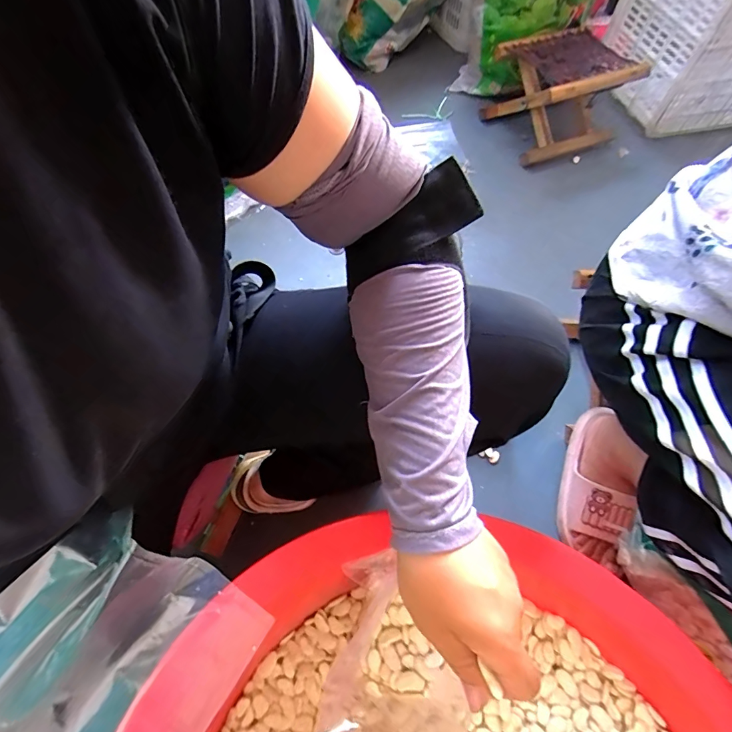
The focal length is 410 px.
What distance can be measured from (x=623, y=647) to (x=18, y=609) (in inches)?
22.56

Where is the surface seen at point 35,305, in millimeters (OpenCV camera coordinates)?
(-132, -24, 161)

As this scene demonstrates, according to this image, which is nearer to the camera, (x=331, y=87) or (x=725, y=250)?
(x=331, y=87)

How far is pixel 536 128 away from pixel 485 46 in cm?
26.5

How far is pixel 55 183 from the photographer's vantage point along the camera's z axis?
150 mm

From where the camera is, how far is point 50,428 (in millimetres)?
186

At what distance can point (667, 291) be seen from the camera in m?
0.421

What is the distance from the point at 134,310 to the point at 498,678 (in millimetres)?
295

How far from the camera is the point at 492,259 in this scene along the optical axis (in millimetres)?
969

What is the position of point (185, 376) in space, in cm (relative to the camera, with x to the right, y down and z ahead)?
(-10.3, 0.6, 23.1)

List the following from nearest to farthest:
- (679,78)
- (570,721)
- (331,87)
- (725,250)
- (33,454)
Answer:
(33,454)
(331,87)
(725,250)
(570,721)
(679,78)

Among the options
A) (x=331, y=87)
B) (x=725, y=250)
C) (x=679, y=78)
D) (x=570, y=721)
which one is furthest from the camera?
(x=679, y=78)

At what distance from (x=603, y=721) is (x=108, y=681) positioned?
0.477 m

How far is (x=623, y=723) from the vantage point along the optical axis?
39.7 cm

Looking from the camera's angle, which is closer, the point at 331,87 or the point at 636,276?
the point at 331,87

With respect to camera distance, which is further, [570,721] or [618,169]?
[618,169]

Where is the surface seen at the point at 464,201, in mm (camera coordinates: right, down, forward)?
(73, -121, 300)

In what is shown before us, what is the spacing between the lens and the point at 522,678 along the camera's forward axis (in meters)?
0.239

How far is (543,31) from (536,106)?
0.213 m

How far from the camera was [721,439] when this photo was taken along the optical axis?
1.198 ft

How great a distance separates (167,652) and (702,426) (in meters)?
0.538

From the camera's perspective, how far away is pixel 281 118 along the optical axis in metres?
0.212

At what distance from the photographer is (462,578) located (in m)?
0.252
